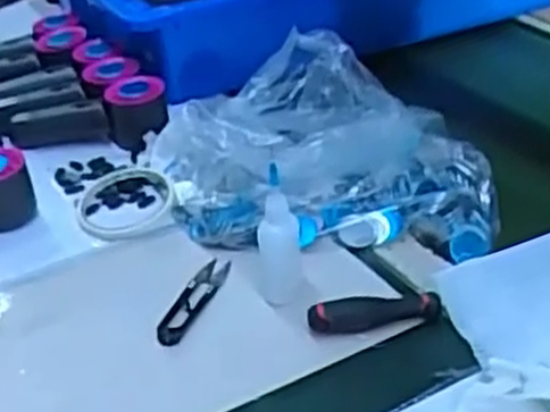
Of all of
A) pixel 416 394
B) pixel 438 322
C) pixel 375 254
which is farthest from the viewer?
pixel 375 254

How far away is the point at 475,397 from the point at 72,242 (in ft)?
1.181

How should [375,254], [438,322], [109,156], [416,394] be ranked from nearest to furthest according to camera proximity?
[416,394], [438,322], [375,254], [109,156]

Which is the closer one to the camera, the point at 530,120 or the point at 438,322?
the point at 438,322

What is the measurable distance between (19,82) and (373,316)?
50.8 cm

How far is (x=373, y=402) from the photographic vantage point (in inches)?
21.83

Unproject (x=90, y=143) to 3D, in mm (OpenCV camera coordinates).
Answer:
(-181, -61, 863)

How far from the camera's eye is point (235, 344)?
611 millimetres

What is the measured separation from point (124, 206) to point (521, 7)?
2.068 ft

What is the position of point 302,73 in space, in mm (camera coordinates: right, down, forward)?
(24, -119, 814)

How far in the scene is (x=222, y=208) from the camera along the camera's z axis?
713 mm

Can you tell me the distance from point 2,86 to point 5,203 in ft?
0.750

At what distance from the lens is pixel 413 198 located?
718 mm

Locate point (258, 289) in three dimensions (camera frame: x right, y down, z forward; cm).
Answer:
(-1.3, 6.4, 66.6)

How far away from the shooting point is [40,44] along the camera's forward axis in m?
0.993

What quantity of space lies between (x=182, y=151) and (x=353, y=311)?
0.249 meters

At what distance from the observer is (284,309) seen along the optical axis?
0.640m

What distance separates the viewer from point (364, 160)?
2.484 ft

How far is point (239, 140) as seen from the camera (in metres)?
0.722

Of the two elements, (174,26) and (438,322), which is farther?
(174,26)

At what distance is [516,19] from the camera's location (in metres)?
1.110

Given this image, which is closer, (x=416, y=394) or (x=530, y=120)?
(x=416, y=394)

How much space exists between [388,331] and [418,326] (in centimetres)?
2.2
